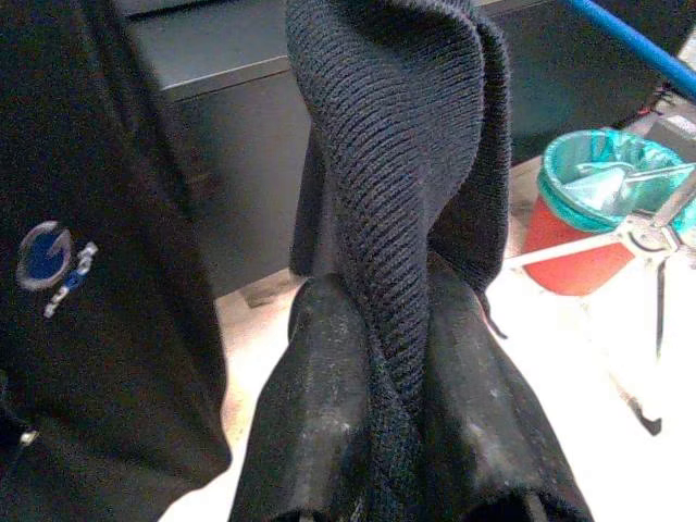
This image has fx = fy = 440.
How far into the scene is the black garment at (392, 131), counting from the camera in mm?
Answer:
Approximately 69mm.
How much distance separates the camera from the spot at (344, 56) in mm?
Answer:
Approximately 71mm.
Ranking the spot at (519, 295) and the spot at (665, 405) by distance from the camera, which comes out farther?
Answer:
The spot at (519, 295).
